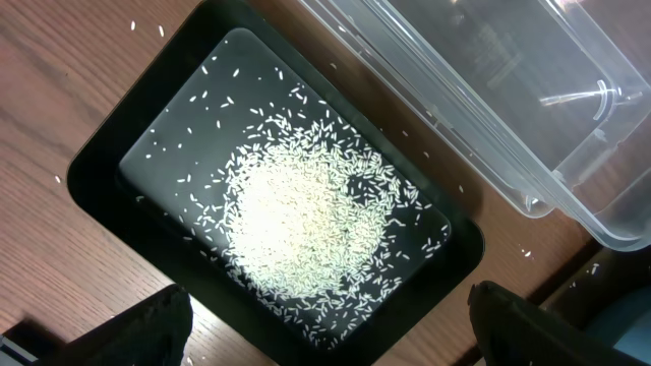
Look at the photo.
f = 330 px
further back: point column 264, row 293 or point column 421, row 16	point column 264, row 293
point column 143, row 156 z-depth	26.8 cm
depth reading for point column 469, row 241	26.7 cm
